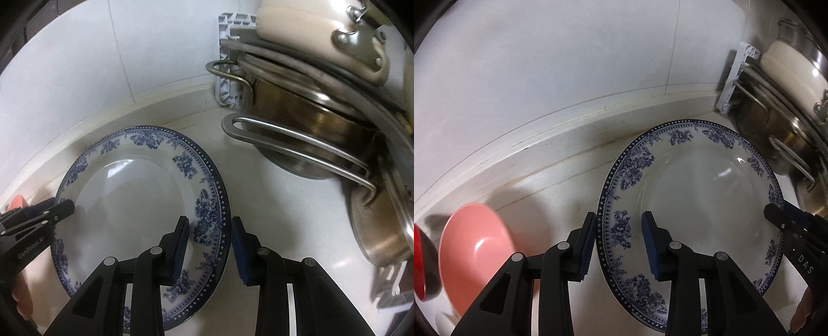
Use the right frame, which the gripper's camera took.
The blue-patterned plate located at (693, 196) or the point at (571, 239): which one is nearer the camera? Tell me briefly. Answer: The point at (571, 239) is nearer the lens.
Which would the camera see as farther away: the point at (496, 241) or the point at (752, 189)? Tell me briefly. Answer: The more distant is the point at (752, 189).
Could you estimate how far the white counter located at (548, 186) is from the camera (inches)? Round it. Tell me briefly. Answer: The white counter located at (548, 186) sits about 7 inches away.
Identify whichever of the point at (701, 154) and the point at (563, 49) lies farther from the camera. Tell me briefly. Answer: Looks like the point at (701, 154).
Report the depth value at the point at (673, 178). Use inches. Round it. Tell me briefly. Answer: Maybe 6 inches.
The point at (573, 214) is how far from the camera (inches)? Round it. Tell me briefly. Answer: 6 inches or so.
